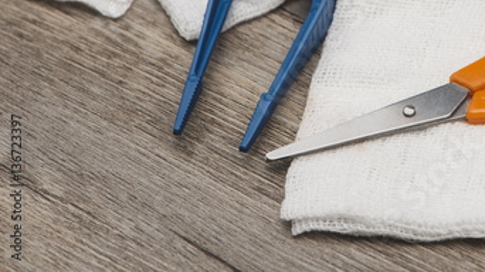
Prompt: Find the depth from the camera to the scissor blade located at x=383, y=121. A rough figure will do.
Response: 27 centimetres

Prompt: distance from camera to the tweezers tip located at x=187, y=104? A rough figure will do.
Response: 28 centimetres

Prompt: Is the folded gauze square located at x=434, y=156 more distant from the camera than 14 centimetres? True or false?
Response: true

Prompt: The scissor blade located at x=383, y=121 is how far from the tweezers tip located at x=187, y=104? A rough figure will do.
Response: 5 centimetres

